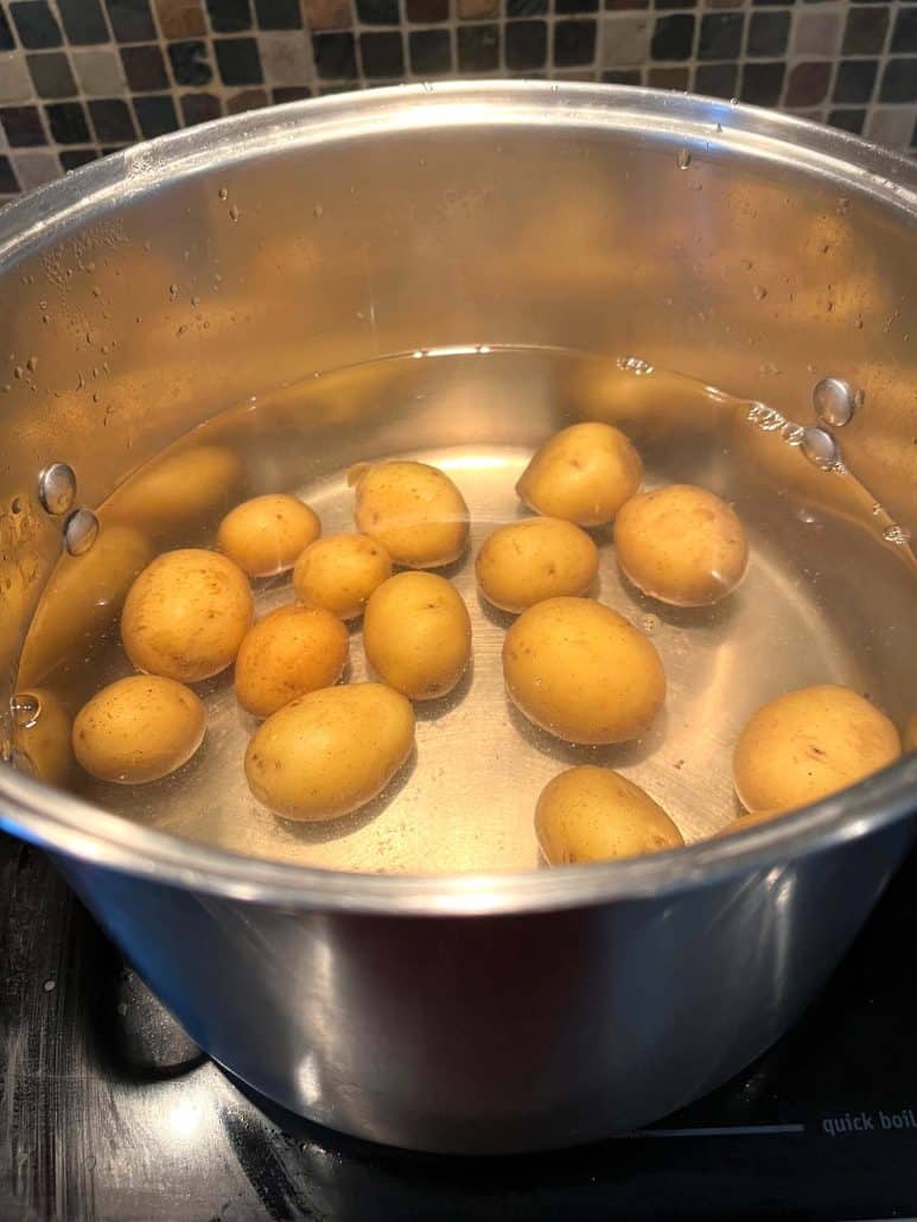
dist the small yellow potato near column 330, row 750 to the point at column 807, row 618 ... 18.8 cm
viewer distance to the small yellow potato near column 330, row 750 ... 49.5 cm
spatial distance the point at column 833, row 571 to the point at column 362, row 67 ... 25.4 cm
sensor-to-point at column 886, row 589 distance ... 58.2 cm
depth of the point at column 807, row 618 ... 58.2 cm
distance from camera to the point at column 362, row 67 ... 60.9 cm
